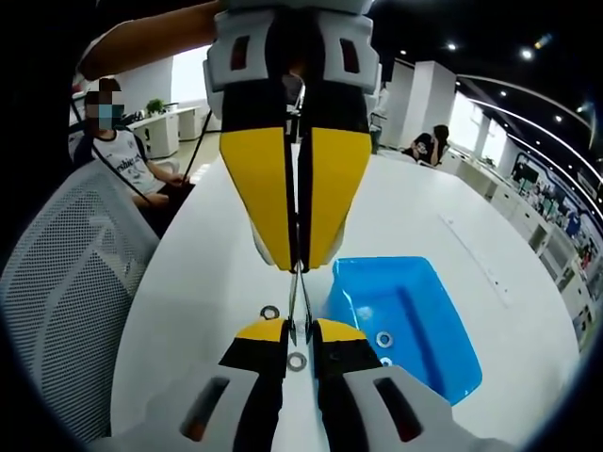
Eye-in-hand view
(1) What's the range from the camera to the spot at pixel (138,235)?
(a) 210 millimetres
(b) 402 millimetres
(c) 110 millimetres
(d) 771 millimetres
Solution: a
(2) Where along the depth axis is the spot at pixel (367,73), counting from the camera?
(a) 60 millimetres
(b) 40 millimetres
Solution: a
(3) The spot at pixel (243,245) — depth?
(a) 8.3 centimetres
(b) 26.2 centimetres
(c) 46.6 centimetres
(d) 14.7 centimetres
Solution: b
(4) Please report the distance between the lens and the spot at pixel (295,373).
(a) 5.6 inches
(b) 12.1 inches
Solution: a
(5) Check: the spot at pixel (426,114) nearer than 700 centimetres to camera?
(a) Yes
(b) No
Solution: a
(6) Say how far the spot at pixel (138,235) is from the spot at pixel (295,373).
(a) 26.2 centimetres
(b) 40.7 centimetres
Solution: a
